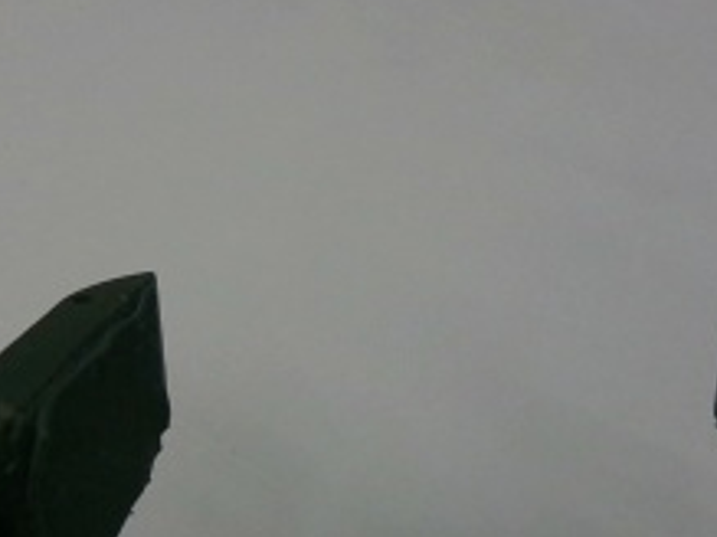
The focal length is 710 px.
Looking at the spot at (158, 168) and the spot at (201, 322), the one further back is the spot at (158, 168).
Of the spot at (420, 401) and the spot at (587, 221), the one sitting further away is the spot at (587, 221).
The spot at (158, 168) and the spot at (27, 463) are 7 inches apart.
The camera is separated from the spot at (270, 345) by 7 inches.
